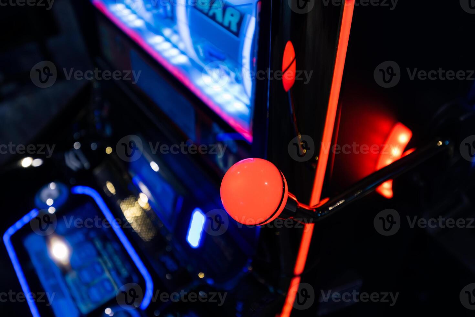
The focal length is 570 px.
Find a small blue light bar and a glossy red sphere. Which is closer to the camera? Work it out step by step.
Small blue light bar: pixel (195, 228), depth ~ 74.6 cm
Glossy red sphere: pixel (253, 191), depth ~ 46.4 cm
Depths: 46.4 < 74.6
Closer to the camera: glossy red sphere
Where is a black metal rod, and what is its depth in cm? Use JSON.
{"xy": [374, 180], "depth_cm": 51.3}
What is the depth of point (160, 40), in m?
0.762
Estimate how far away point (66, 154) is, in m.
0.925
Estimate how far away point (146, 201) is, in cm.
83.1
